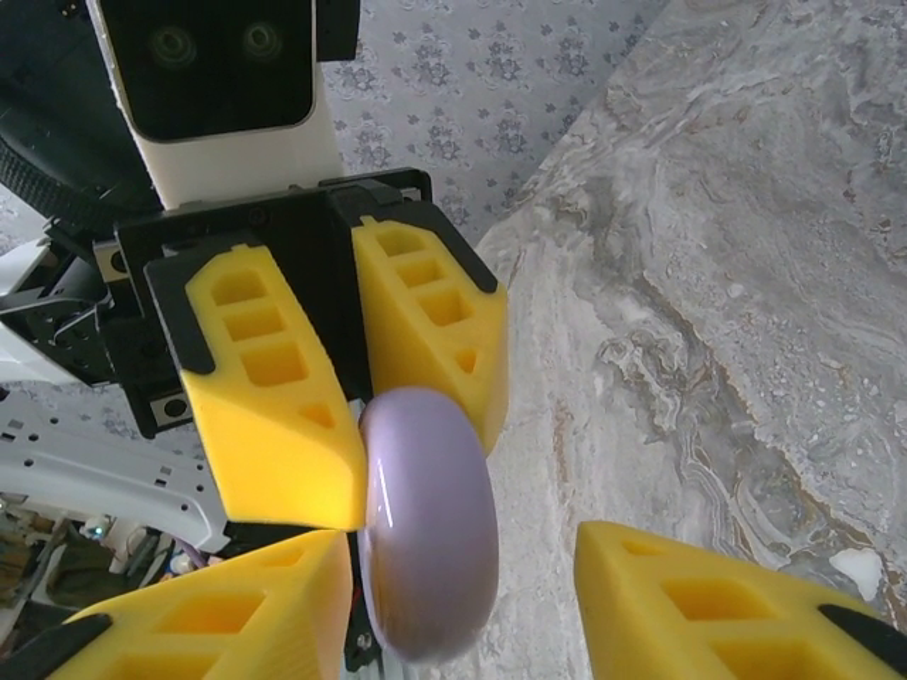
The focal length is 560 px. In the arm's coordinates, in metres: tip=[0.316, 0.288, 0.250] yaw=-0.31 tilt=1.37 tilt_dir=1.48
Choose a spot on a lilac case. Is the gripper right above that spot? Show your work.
Lilac case: pixel (430, 524)
Going straight down, the gripper lands at: (461, 550)
Gap right in the picture: about 0.006 m, ignoring height (the point only appears left of the landing spot because of the viewpoint)
Gap up in the picture: about -0.002 m
Picture right, in the arm's axes = (cos(yaw), sin(yaw)) = (cos(-0.31), sin(-0.31)) = (0.952, -0.305)
Picture up, in the arm's axes = (-sin(yaw), cos(yaw)) = (0.305, 0.952)
Move = gap right * picture right + gap up * picture up = 0.006 * (0.952, -0.305) + (-0.002) * (0.305, 0.952) = (0.005, -0.004) m
New position = tip + move = (0.316, 0.288) + (0.005, -0.004) = (0.321, 0.284) m
Length of the move = sqrt(0.005^2 + (-0.004)^2) = 0.006 m
Lined up (within 0.02 m)? 0.006 < 0.02, so yes
